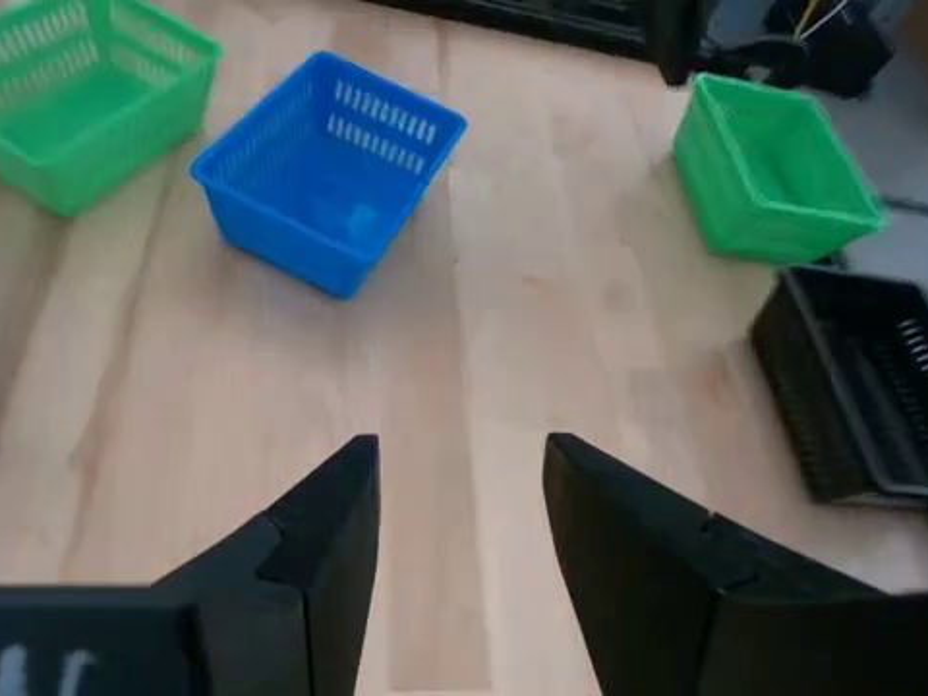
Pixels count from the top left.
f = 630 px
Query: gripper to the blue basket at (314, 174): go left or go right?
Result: Left
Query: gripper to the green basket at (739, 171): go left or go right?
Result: Right
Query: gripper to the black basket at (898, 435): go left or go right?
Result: Right
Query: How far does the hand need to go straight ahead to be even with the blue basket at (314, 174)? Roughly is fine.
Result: Around 35 centimeters
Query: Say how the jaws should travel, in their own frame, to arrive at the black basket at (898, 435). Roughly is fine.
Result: 31 centimeters to the right, 14 centimeters down, 26 centimeters forward
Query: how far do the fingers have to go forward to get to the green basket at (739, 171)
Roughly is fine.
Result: Around 36 centimeters
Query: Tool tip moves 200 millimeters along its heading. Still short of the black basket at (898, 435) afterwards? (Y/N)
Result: Y
